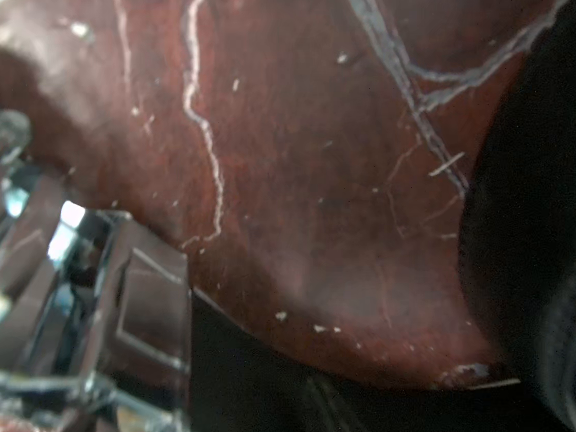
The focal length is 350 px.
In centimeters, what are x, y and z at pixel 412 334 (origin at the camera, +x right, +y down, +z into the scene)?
(4.1, 3.8, 13.6)

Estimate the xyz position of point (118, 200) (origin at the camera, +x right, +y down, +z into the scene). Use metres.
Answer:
(-0.041, -0.003, 0.076)

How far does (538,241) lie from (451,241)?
27 millimetres

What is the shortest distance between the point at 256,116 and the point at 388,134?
3.4 centimetres

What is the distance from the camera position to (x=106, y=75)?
6.2 cm

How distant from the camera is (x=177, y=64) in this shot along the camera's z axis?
6.6 cm

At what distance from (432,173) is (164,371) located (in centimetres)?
8.1

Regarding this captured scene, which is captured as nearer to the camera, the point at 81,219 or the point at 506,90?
the point at 81,219

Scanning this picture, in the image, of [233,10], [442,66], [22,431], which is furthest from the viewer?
[22,431]

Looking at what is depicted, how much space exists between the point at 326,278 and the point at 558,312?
0.050 metres

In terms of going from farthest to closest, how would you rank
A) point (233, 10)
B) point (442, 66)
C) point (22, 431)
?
point (22, 431), point (442, 66), point (233, 10)

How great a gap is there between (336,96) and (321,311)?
6.4 centimetres

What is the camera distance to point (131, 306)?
6.9 cm

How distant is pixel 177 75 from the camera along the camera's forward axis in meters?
0.067

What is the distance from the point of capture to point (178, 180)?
79mm

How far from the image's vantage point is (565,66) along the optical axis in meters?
0.086

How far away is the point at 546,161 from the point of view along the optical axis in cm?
8.7

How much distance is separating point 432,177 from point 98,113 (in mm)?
85

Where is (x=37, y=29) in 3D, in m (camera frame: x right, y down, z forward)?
(-0.046, -0.033, 0.054)

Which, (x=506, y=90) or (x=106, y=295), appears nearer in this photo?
(x=106, y=295)

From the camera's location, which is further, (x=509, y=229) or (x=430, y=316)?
(x=430, y=316)

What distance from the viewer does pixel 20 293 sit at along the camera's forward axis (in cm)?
5.4

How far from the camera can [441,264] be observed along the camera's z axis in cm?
12.1
